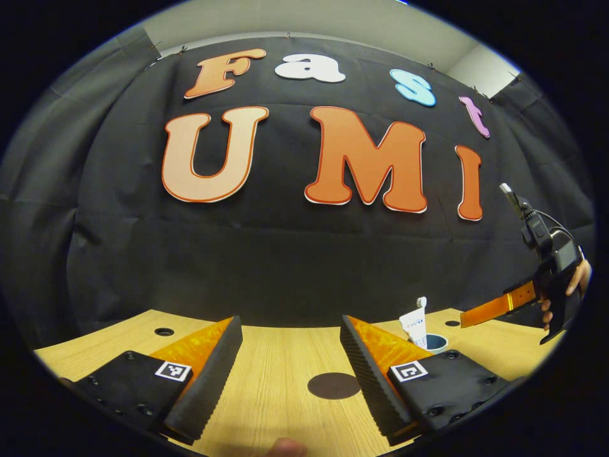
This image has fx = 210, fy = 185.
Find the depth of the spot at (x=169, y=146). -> 46.5 centimeters.
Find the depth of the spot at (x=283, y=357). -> 40.0 centimeters.
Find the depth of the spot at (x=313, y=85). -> 51.5 centimeters.
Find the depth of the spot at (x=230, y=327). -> 11.5 centimeters.
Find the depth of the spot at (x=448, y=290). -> 57.1 centimeters.
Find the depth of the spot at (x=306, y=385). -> 28.6 centimeters.
